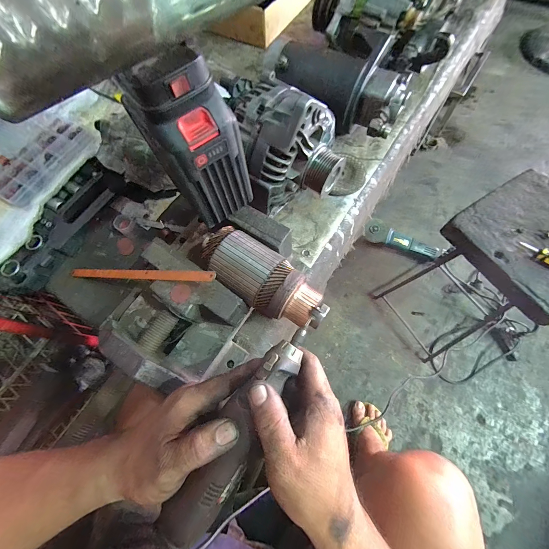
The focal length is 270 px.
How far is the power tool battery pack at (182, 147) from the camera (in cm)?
27.5
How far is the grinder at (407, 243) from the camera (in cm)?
98.8
